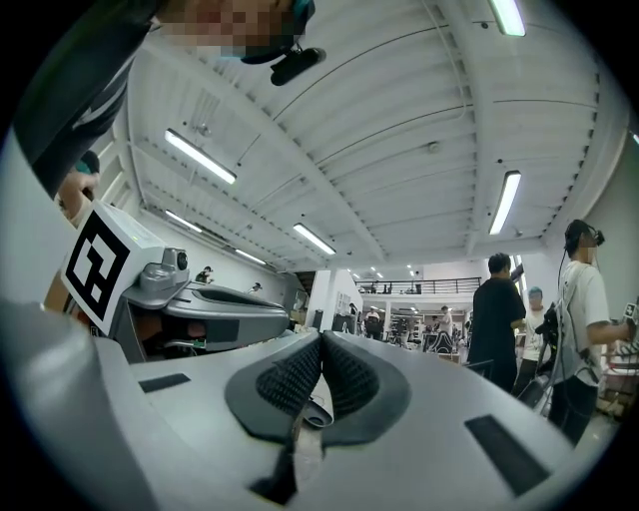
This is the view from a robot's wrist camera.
### As seen in the photo, which lies farther from the camera: the spot at pixel x=401, y=200 or the spot at pixel x=297, y=196?
the spot at pixel x=297, y=196

### How far away from the viewer does the spot at pixel x=375, y=138 sit? A rough figure will do.
approximately 1.3 m

### Looking at this photo, what's the depth of the spot at pixel x=327, y=198? A rough figure will do.
approximately 2.2 m

